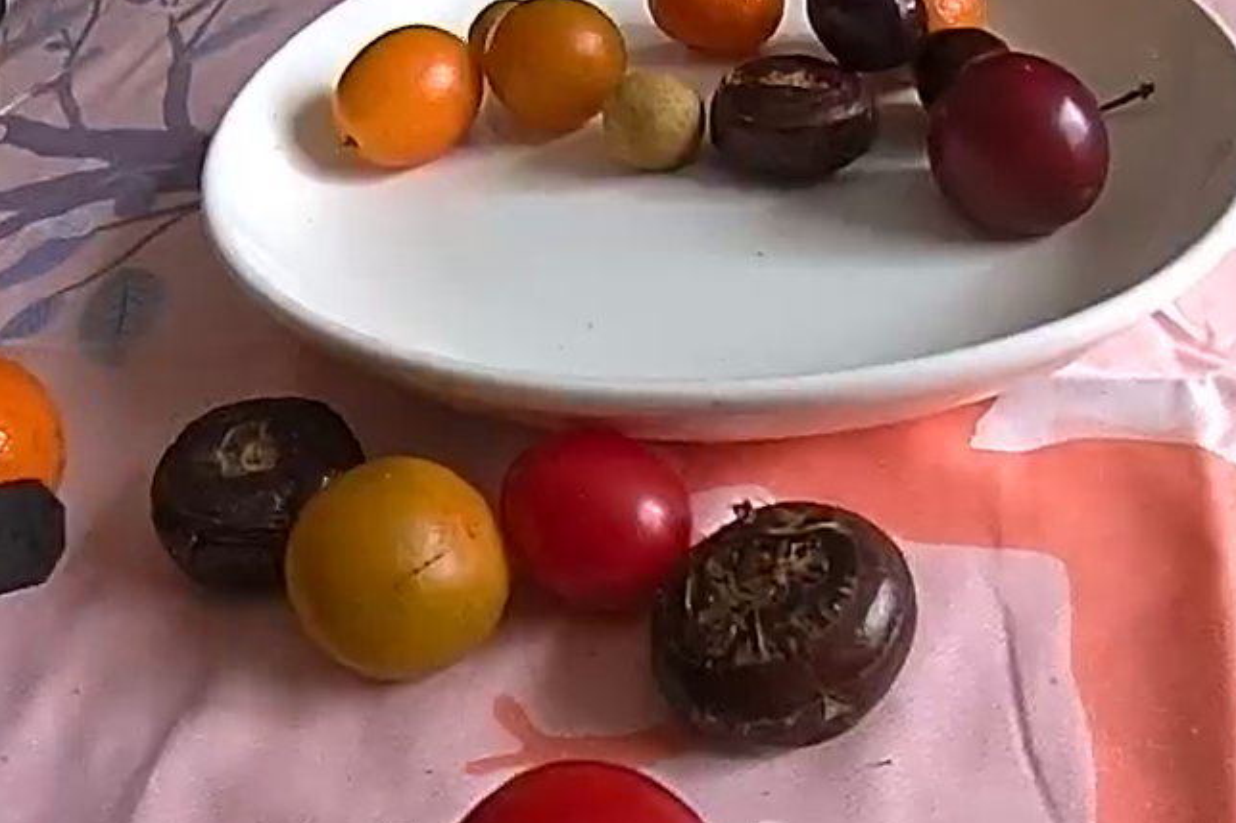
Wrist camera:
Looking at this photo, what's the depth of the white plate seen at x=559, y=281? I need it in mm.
It's 254 mm away.
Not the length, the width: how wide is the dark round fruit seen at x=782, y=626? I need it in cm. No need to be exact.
Probably around 4 cm.
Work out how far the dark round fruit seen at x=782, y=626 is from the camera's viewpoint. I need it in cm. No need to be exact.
It's about 17 cm away.
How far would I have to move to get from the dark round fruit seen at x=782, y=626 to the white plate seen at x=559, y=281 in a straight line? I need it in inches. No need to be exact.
Somewhere around 5 in.
